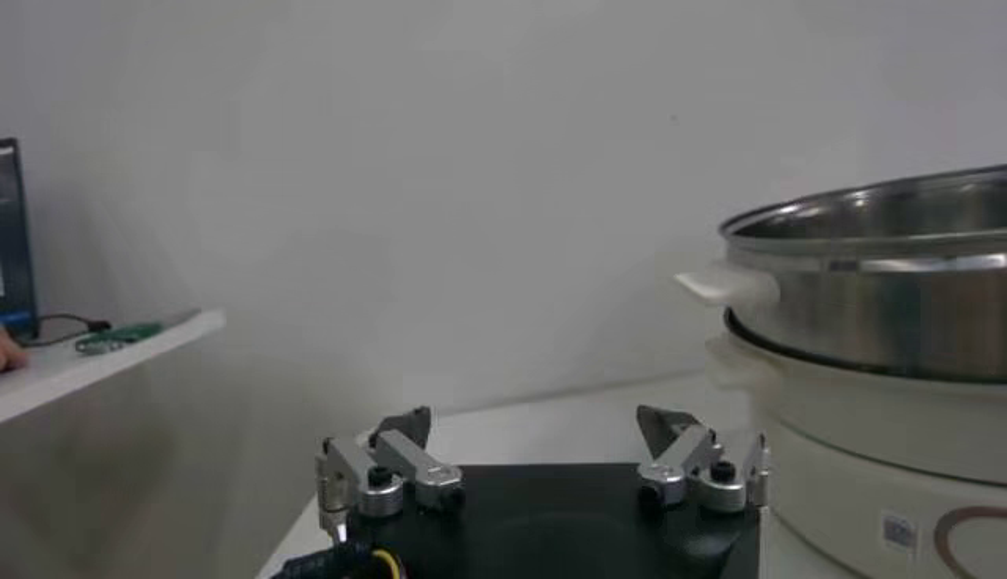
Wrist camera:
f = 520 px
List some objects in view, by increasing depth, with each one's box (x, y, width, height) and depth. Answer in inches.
stainless steel steamer pot: [677, 165, 330, 217]; 10.0 in
white electric cooker: [708, 334, 299, 245]; 11.5 in
black computer monitor: [0, 138, 38, 199]; 24.7 in

